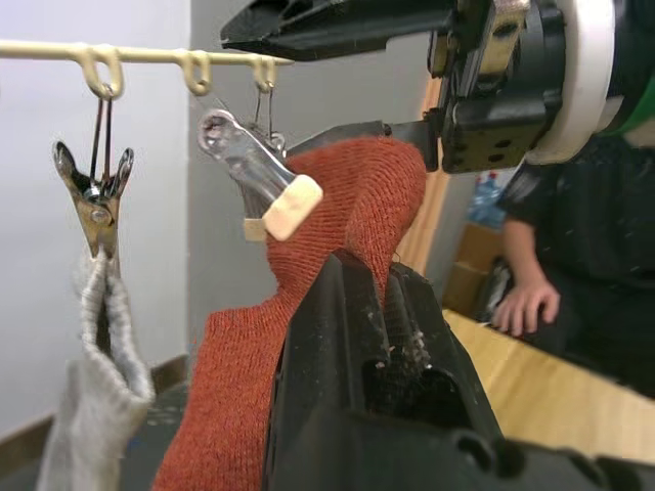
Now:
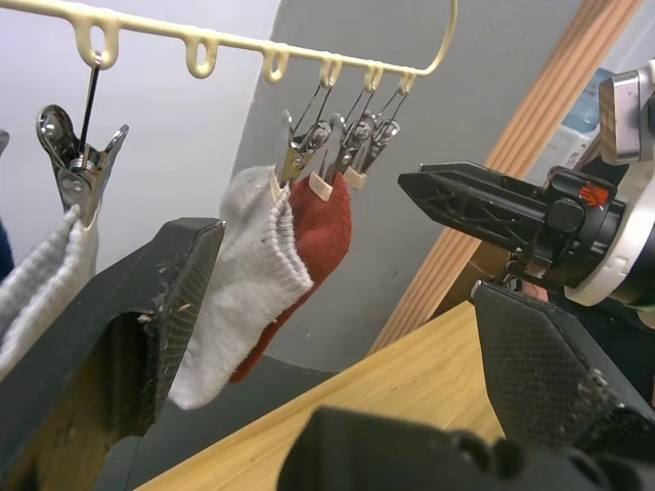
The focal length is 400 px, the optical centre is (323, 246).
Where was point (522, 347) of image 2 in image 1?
on the gripper
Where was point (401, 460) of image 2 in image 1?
on the gripper
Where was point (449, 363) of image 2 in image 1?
hidden
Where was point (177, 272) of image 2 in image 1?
on the gripper
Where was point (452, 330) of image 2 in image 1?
hidden
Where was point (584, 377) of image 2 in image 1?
on the gripper
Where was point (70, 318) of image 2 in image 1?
on the gripper
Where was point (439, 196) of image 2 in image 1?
moved
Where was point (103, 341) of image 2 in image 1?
on the gripper
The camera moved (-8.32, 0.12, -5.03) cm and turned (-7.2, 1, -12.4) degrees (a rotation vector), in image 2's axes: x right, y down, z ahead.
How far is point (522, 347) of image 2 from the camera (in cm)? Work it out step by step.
Same point in image 1: it moves with the camera, so can't triangulate
Estimated depth ≈ 8.3 cm
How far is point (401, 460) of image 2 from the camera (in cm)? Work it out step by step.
Same point in image 1: it moves with the camera, so can't triangulate
Estimated depth ≈ 4.6 cm
